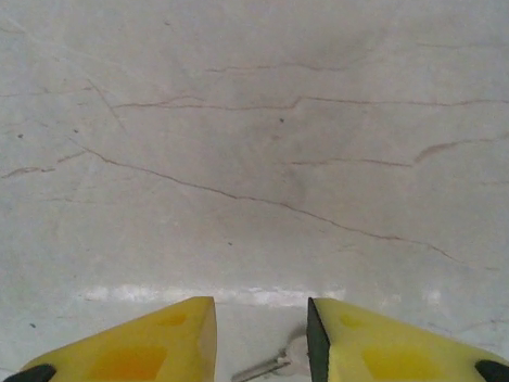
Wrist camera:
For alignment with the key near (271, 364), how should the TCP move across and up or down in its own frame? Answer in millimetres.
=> 3 right, 40 down
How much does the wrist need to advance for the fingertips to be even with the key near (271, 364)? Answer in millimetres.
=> 20
